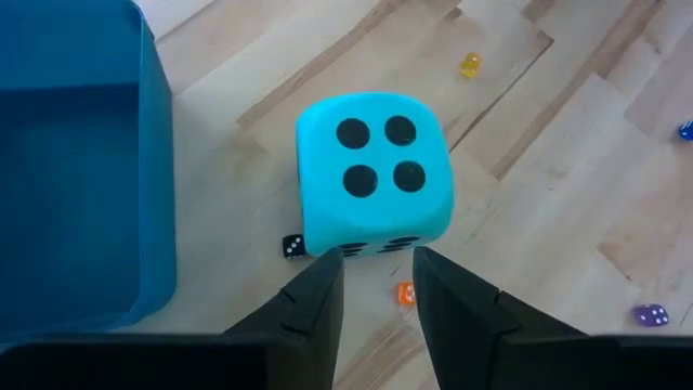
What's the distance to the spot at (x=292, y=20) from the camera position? Approx. 292 millimetres.
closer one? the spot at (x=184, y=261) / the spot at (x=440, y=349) The spot at (x=440, y=349).
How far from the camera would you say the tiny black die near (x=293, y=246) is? Approx. 235 millimetres.
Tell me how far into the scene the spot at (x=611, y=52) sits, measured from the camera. Approx. 327 millimetres.
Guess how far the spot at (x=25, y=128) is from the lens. Approx. 237 millimetres.
